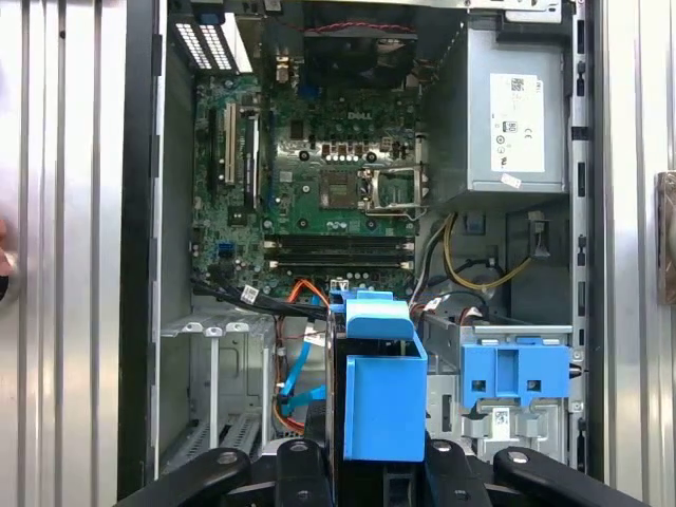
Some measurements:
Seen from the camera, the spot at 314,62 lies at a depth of 375 mm.
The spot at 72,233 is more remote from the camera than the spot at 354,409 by 365 mm.
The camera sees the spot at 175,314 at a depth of 396 mm.
